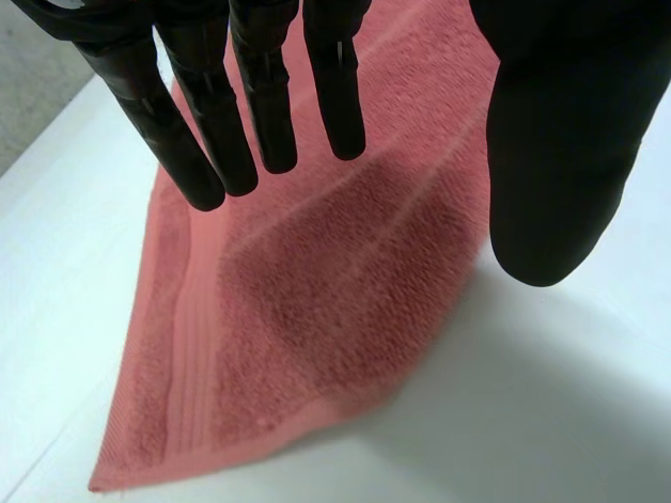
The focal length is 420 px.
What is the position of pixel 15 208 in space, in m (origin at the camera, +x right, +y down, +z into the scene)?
(-0.383, -0.051, 0.496)

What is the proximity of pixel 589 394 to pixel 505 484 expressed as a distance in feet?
0.13

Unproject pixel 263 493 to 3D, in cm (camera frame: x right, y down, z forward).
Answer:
(-2.8, 9.4, 16.0)

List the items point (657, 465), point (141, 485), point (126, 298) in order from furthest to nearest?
point (126, 298), point (141, 485), point (657, 465)

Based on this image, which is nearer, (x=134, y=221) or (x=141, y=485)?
(x=141, y=485)

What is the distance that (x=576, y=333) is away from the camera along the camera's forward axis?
15.0 cm

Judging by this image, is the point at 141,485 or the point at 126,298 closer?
the point at 141,485

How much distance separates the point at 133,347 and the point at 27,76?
55.2 centimetres

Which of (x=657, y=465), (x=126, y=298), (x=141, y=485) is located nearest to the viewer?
(x=657, y=465)

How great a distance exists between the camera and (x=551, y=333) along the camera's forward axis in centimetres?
15.2

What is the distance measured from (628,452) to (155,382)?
0.21 metres

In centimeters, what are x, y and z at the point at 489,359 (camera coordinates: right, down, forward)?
(5.7, 4.0, 15.5)

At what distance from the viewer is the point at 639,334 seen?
0.14 meters

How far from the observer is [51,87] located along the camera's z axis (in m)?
0.61

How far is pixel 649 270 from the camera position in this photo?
0.15 m

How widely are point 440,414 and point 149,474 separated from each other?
0.14 meters

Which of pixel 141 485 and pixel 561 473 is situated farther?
pixel 141 485

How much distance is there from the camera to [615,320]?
14.7 cm

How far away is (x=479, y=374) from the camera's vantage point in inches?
6.04

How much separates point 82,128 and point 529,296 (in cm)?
56.5

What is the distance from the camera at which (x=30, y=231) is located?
43.2 centimetres

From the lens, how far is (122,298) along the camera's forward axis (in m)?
0.29

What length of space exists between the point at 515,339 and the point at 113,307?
26.0 cm
